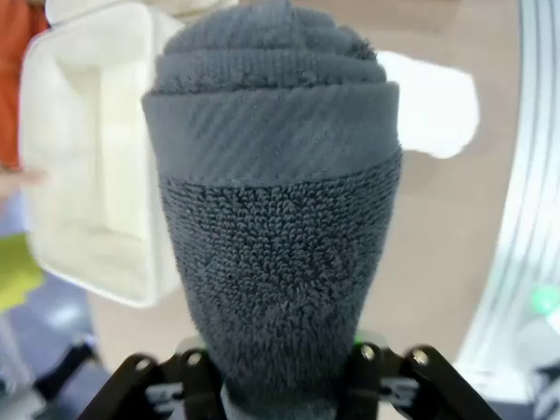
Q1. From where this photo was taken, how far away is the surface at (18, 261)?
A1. 130.5 cm.

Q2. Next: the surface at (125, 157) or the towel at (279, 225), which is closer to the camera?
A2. The nearer one is the towel at (279, 225).

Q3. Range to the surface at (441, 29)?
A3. It's roughly 28.7 cm from the lens.

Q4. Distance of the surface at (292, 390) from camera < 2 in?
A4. nope

